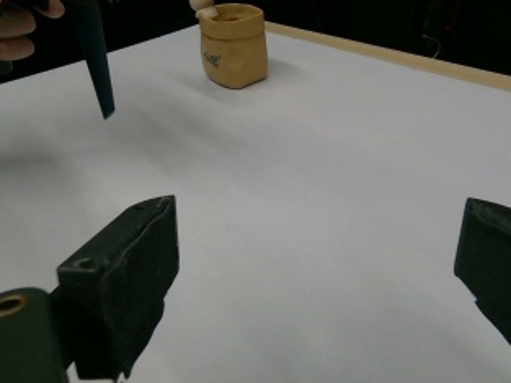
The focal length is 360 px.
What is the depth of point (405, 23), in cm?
151.1
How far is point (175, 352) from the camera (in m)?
0.184
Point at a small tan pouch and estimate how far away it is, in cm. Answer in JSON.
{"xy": [232, 33], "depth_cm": 38.1}
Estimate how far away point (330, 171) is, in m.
0.289
